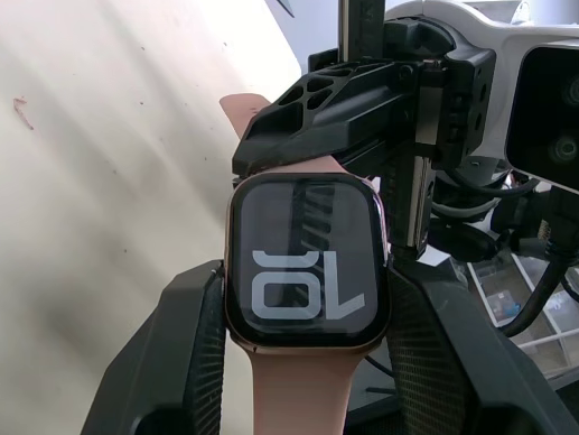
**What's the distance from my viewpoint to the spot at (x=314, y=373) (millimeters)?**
88 millimeters

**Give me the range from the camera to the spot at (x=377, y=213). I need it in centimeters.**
9.6 centimeters

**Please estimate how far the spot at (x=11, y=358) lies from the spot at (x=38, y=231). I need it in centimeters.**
3.8 centimeters

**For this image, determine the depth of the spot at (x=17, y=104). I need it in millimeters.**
138 millimeters

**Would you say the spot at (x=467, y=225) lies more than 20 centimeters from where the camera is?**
yes

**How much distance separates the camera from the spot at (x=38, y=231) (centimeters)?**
12.7 centimeters

